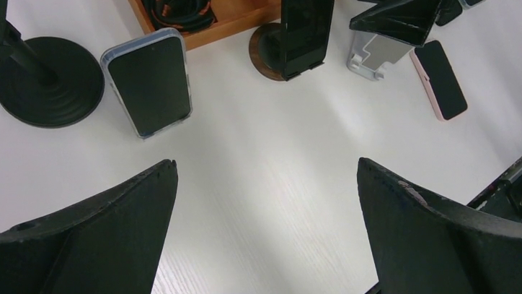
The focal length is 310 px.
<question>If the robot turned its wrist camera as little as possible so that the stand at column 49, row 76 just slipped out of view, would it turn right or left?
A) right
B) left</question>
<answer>A</answer>
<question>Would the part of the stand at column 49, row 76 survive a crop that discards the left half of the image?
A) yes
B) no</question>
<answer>B</answer>
